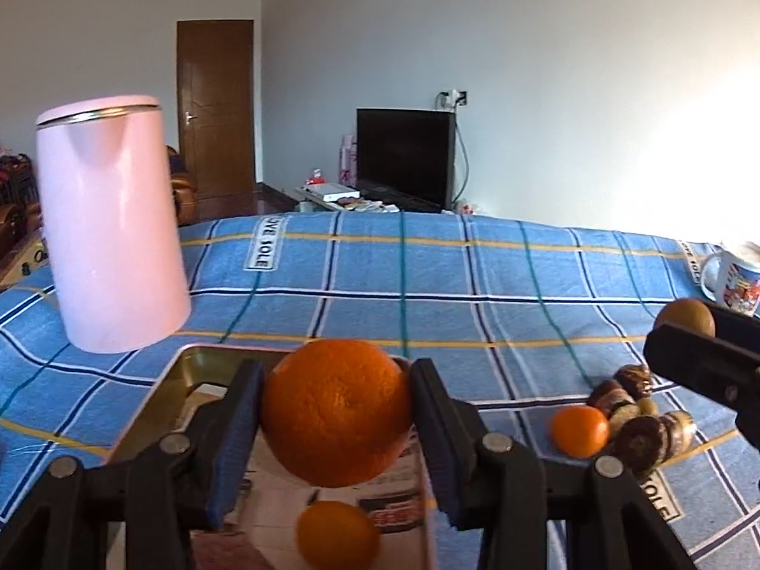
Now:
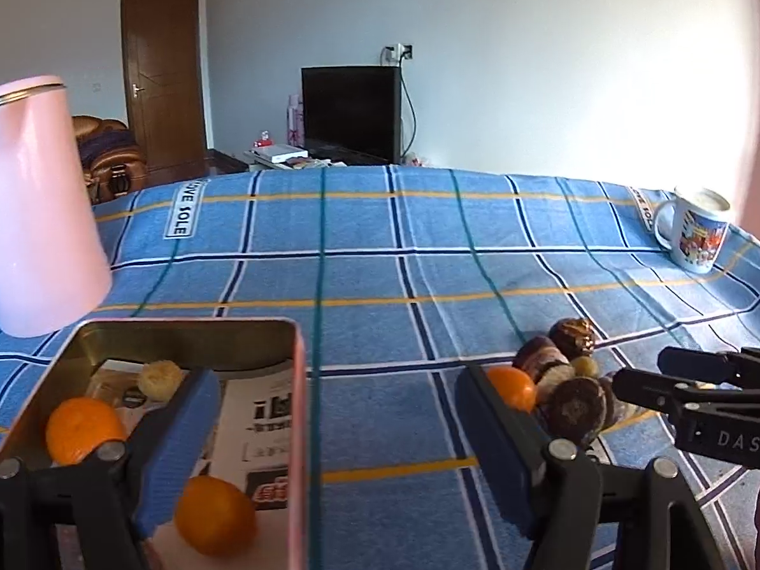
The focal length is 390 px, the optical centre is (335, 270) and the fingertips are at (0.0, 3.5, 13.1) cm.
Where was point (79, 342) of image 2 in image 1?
[179, 365]
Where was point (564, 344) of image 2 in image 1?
[629, 386]
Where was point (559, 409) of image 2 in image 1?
[626, 443]
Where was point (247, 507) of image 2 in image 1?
[371, 531]
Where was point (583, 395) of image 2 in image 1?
[646, 431]
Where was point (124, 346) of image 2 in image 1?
[222, 372]
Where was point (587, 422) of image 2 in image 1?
[650, 455]
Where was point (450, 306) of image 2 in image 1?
[524, 351]
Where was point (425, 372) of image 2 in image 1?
[508, 411]
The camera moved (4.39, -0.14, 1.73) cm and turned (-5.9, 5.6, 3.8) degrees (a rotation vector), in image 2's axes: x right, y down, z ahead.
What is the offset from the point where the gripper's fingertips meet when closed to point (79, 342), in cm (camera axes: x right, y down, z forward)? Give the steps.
Match in image 1: (179, 365)
Lens distortion: too large to triangulate
Depth by eye ≈ 21.1 cm
Right of the camera ≈ -16.7 cm
Down from the camera ≈ 4.7 cm
Offset = (right, down, depth) - fingertips = (-16.7, 4.7, 21.1) - (0.0, 3.5, 13.1) = (-16.7, 1.2, 8.0) cm
Between the fingers? no
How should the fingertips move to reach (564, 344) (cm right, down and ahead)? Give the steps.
Match in image 1: (629, 386)
Lens distortion: too large to triangulate
Depth by eye ≈ 24.4 cm
Right of the camera ≈ 16.6 cm
Down from the camera ≈ 5.4 cm
Offset = (right, down, depth) - fingertips = (16.6, 5.4, 24.4) - (0.0, 3.5, 13.1) = (16.6, 1.9, 11.3) cm
Between the fingers? no
